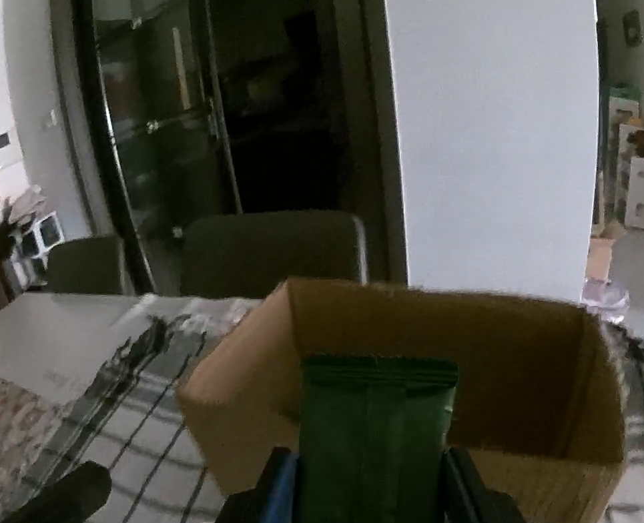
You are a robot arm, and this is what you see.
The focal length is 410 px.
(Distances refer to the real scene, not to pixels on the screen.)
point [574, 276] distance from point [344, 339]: 1130 mm
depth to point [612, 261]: 2102 mm
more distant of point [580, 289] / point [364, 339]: point [580, 289]
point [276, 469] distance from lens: 96 mm
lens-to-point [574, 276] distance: 1138 mm
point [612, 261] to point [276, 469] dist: 2695 mm
